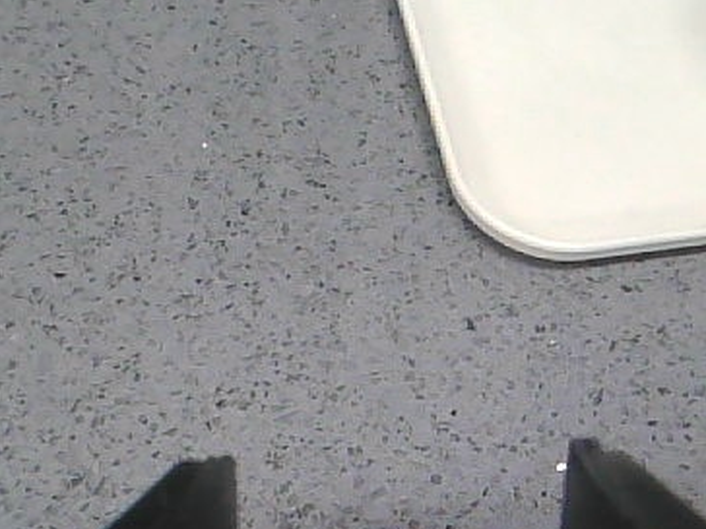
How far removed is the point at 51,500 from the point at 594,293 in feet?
0.518

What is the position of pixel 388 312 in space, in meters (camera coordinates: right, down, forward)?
(0.010, 0.014, 0.269)

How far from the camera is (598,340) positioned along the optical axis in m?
0.268

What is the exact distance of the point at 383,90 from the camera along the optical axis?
0.314 metres

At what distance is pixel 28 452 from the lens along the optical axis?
240 millimetres

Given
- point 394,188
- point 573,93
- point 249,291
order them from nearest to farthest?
point 249,291 < point 394,188 < point 573,93

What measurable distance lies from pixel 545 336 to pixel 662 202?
64 millimetres

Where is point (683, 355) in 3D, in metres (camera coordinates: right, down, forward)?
(0.094, 0.026, 0.267)

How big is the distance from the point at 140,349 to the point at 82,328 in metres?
0.017

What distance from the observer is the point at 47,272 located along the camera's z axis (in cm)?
26.9

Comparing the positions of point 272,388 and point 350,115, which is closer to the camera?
point 272,388

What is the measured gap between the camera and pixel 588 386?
0.260 m

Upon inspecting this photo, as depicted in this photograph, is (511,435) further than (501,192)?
No

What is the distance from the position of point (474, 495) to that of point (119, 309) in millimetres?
108

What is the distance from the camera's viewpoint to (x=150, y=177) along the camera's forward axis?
28.9 cm

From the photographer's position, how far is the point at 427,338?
265mm

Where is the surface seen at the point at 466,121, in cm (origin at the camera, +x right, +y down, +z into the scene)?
(3.7, -4.6, 30.7)

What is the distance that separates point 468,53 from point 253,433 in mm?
153

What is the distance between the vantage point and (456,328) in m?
0.267

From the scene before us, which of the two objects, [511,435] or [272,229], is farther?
[272,229]

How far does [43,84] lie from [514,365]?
170 mm

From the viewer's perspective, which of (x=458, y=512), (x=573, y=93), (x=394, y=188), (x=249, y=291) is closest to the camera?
(x=458, y=512)

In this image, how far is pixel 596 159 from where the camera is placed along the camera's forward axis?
0.991 feet
